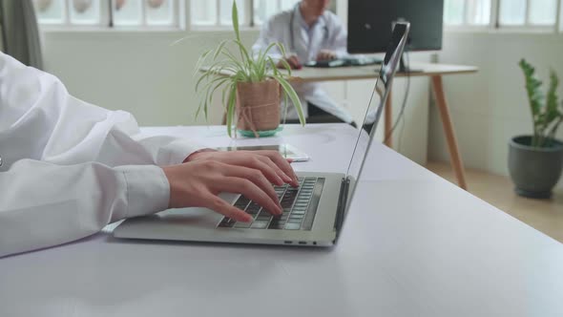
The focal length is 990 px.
> Checking: how far is the laptop keyboard at pixel (290, 206) from my camera right now in centimeters? Answer in JSON.
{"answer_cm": 112}
> Checking: how far is the surface at (79, 240) from my camera right now in centimeters? Answer in JSON.
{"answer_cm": 108}
> Checking: how far is the surface at (0, 188) from my camera right now in centimeters? Answer in JSON.
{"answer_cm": 107}
> Checking: how far is the silver laptop from my camera right now in centimeters? Answer in JSON.
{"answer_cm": 112}
> Checking: how far is the surface at (297, 262) from my camera right now in centimeters? Answer in JSON.
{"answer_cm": 104}
> Checking: how far is the surface at (3, 264) from my camera right now in centimeters? Answer in JSON.
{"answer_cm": 104}
